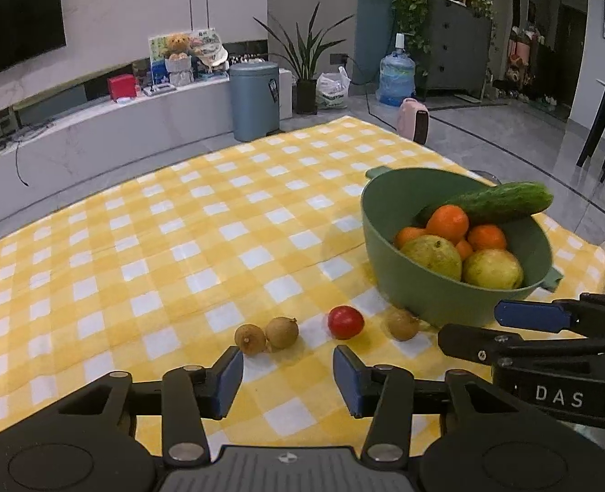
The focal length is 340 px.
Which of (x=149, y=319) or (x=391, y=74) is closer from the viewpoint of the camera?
(x=149, y=319)

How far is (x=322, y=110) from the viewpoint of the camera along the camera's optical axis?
7.125 feet

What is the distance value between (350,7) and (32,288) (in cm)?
260.3

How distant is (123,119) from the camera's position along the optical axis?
1.401 meters

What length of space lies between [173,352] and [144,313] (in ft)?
0.197

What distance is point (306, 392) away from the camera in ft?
0.796

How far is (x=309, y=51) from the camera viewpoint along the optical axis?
185.2cm

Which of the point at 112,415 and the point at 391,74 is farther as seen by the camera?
the point at 391,74

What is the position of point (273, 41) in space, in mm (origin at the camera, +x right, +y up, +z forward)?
(-168, 1330, 1899)

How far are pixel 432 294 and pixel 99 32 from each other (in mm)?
1906

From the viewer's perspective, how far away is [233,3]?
160.4cm

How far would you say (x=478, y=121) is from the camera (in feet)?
7.549

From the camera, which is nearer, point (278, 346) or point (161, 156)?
point (278, 346)

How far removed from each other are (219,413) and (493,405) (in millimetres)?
83

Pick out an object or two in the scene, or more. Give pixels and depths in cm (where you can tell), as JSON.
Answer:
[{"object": "green bowl", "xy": [381, 224]}, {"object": "cucumber", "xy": [499, 202], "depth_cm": 30.6}, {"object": "red cherry tomato", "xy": [346, 322], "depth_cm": 27.5}]

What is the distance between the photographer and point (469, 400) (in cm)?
7.5

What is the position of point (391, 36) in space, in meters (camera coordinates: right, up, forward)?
(0.753, 1.764, 2.381)

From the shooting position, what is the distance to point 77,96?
4.572ft
